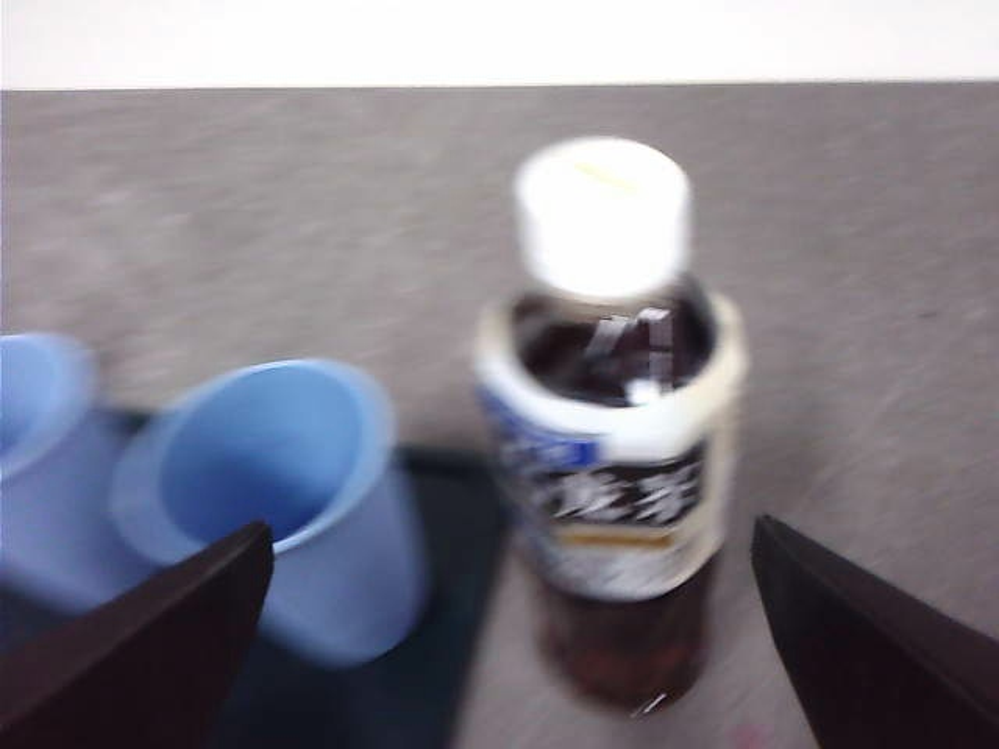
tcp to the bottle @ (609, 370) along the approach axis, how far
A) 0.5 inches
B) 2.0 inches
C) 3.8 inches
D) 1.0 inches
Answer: D
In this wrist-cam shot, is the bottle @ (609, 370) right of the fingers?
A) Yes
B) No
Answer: A
